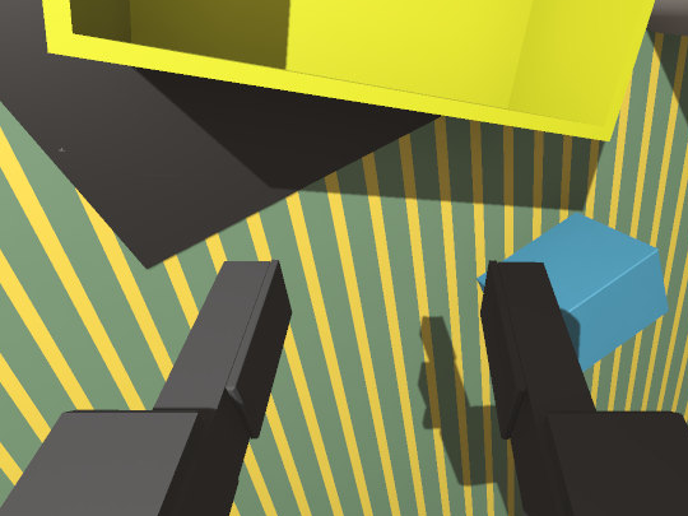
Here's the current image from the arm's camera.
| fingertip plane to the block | 10.6 centimetres |
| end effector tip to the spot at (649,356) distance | 40.5 centimetres |
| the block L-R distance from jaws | right 11.7 centimetres |
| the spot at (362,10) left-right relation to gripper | left |
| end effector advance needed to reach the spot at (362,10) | 16.4 centimetres |
